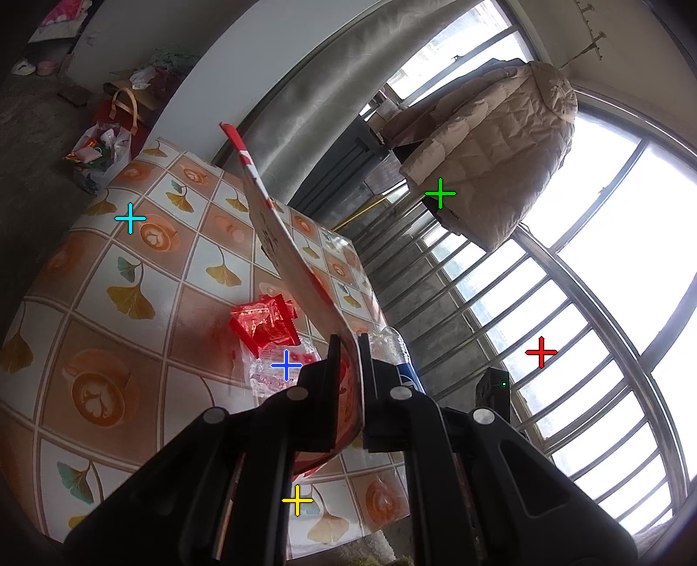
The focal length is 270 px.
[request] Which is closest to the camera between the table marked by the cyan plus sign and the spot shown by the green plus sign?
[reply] the table marked by the cyan plus sign
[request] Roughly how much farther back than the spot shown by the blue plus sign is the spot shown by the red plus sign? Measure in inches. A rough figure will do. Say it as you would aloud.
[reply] twenty inches
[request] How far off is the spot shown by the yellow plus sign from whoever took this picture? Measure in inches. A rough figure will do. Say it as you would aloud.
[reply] seven inches
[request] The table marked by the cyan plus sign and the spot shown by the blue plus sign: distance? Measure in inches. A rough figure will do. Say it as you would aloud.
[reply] ten inches
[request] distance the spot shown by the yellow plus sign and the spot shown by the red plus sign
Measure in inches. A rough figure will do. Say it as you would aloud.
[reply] forty inches
